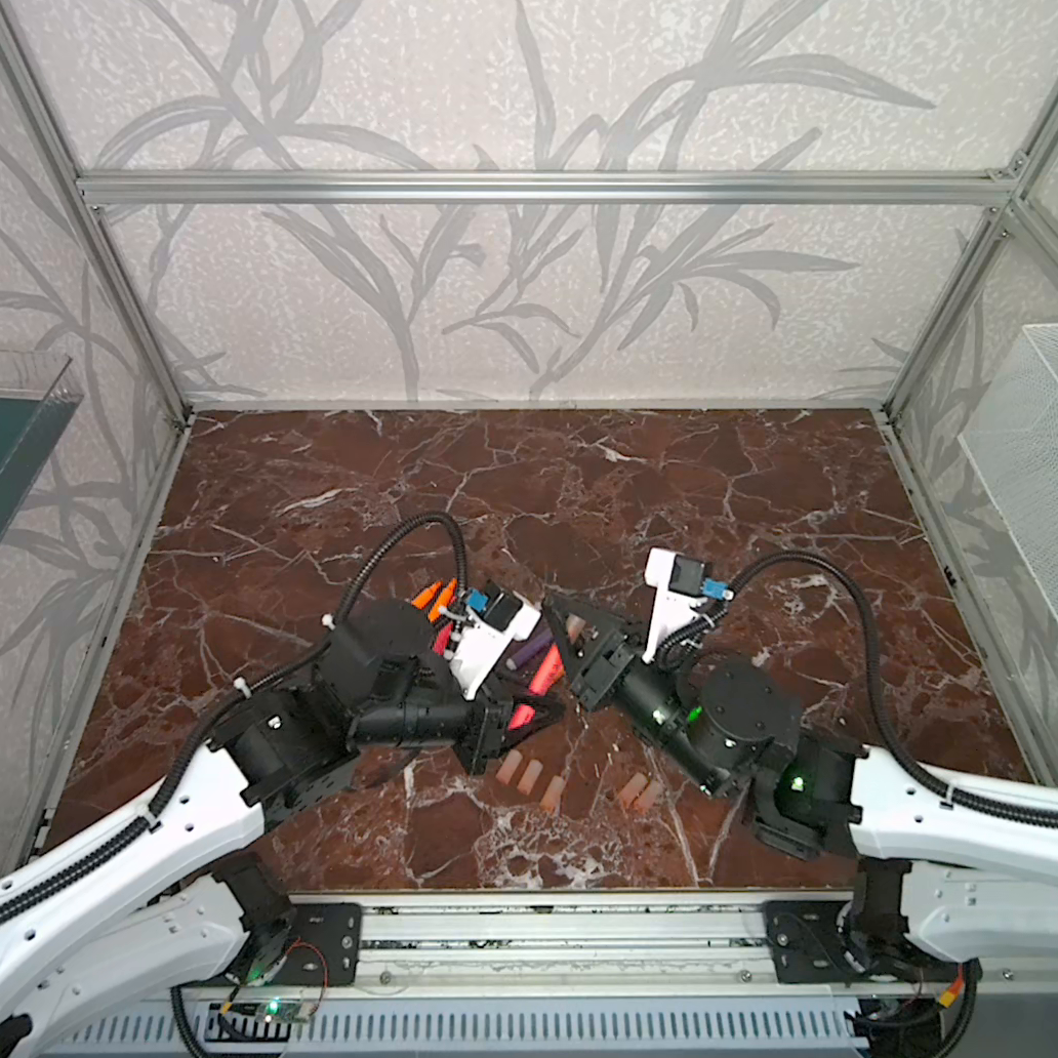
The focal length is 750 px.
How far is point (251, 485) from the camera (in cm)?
113.8
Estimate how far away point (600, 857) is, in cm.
80.9
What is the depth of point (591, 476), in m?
1.154
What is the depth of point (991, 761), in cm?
87.4
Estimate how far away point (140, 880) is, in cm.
45.9
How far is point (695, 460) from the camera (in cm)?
117.4
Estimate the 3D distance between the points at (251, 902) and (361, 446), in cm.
68.4
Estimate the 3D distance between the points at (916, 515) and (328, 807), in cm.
90.5
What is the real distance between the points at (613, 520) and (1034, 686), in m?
0.578
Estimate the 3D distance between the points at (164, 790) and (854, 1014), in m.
0.679
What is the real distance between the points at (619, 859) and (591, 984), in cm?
11.7
